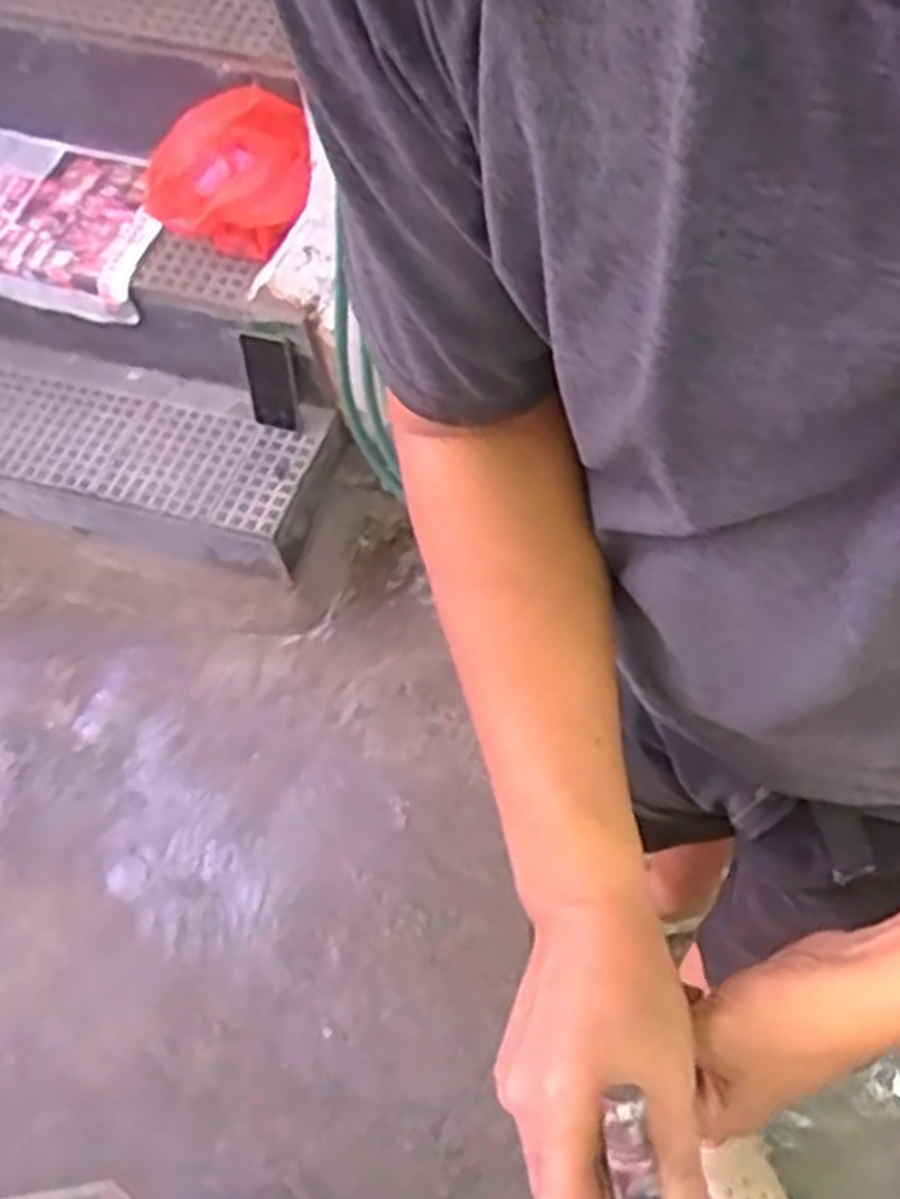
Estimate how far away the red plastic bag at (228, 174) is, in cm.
133.5
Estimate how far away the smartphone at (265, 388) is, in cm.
149.3
